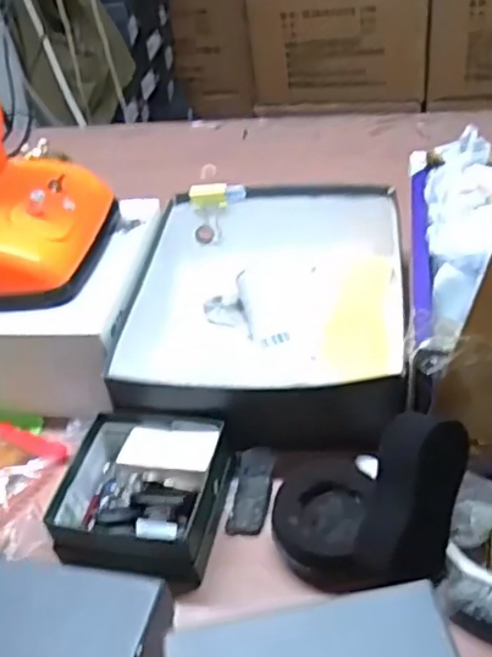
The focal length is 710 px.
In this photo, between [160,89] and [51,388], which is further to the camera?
[160,89]

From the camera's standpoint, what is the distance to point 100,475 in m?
0.616

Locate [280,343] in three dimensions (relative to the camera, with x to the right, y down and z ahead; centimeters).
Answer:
(3.5, 1.6, 71.8)

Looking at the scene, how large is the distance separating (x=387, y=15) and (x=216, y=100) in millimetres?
552

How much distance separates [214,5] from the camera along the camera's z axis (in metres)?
2.022

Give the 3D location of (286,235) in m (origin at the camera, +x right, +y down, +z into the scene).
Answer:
(0.048, -0.110, 0.841)

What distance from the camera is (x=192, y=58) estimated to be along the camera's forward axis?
2.125 metres

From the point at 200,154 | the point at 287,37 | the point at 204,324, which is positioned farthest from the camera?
the point at 287,37

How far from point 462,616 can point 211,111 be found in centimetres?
194.3

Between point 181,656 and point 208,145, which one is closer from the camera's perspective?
point 181,656

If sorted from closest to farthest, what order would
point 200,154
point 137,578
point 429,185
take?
point 137,578
point 429,185
point 200,154

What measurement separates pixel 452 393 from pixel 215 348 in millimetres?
259

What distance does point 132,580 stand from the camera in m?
0.446

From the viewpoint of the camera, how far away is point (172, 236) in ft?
2.757

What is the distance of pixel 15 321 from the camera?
0.643m

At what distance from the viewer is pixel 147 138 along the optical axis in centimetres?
117.8

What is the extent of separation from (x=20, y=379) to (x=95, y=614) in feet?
0.957

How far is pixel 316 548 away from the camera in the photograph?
20.06 inches

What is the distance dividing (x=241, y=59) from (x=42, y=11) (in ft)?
2.863

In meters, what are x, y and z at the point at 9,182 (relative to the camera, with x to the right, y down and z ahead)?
(-0.224, -0.138, 0.685)

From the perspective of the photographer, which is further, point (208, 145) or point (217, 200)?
point (208, 145)

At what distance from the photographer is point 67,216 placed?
0.688 m

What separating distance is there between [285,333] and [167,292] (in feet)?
0.525
